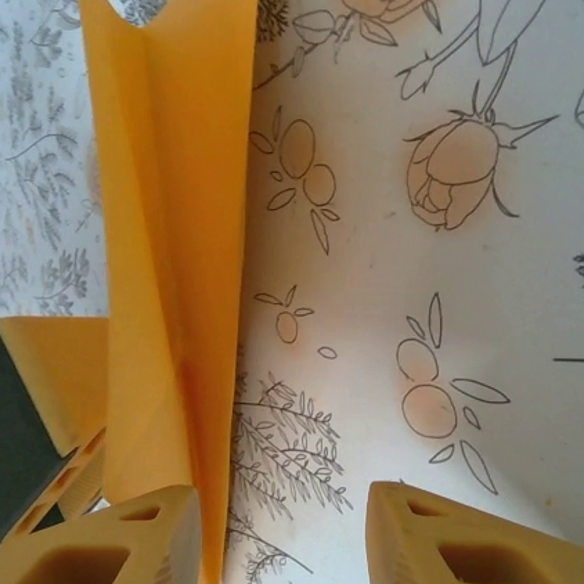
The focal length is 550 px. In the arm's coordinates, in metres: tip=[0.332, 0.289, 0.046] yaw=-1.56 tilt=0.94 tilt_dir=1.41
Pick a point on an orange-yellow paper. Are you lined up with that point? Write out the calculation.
Orange-yellow paper: at (198, 33)
Spot straight below the gripper: (407, 450)
Error right in the picture ≈ -0.053 m
Error up in the picture ≈ 0.083 m
Picture right, in the arm's axes = (cos(yaw), sin(yaw)) = (cos(-1.56), sin(-1.56)) = (0.011, -1.000)
Picture up, in the arm's axes = (-sin(yaw), cos(yaw)) = (1.000, 0.011)
Move = error right * picture right + error up * picture up = -0.053 * (0.011, -1.000) + 0.083 * (1.000, 0.011) = (0.082, 0.054) m
New position = tip + move = (0.332, 0.289) + (0.082, 0.054) = (0.414, 0.343) m
Distance to move = sqrt(0.082^2 + 0.054^2) = 0.098 m
Lined up (within 0.02 m)? 0.098 >= 0.02, so no
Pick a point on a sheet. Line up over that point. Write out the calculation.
Sheet: at (480, 324)
Spot straight below the gripper: (407, 450)
Error right in the picture ≈ 0.013 m
Error up in the picture ≈ 0.031 m
Picture right, in the arm's axes = (cos(yaw), sin(yaw)) = (cos(-1.56), sin(-1.56)) = (0.011, -1.000)
Picture up, in the arm's axes = (-sin(yaw), cos(yaw)) = (1.000, 0.011)
Move = error right * picture right + error up * picture up = 0.013 * (0.011, -1.000) + 0.031 * (1.000, 0.011) = (0.031, -0.013) m
New position = tip + move = (0.332, 0.289) + (0.031, -0.013) = (0.363, 0.276) m
Distance to move = sqrt(0.031^2 + (-0.013)^2) = 0.034 m
Lined up already (within 0.02 m)? 0.034 >= 0.02, so no
